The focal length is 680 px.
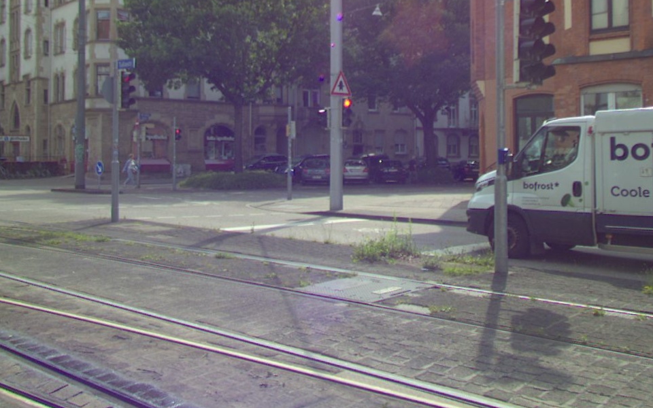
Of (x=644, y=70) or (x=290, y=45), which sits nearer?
(x=644, y=70)

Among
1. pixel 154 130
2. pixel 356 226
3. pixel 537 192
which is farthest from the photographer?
pixel 154 130

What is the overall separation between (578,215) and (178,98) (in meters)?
40.8

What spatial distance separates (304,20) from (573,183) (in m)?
27.7

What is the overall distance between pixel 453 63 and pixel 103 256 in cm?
3087

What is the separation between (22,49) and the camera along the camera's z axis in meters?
51.3

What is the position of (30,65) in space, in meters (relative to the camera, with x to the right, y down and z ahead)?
(-22.61, -10.23, 50.09)

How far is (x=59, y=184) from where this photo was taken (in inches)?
1849

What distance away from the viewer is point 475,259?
450 inches

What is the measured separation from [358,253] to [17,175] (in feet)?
138

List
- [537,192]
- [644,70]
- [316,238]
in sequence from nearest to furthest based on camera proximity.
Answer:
[537,192], [316,238], [644,70]

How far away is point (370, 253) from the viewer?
36.6 ft

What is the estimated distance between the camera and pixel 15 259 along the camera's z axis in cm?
1098

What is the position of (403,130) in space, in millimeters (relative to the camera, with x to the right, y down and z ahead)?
(6942, -6615, 62382)

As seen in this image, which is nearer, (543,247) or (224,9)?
(543,247)

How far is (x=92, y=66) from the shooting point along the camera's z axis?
43930mm

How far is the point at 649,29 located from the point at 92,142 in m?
35.7

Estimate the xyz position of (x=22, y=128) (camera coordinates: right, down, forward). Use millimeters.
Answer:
(-23768, -5740, 51649)

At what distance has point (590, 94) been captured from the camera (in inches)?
822

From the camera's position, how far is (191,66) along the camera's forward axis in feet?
104

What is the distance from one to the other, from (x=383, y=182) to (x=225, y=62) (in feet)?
42.1

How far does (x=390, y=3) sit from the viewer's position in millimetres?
44643

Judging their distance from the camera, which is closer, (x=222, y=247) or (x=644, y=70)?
(x=222, y=247)
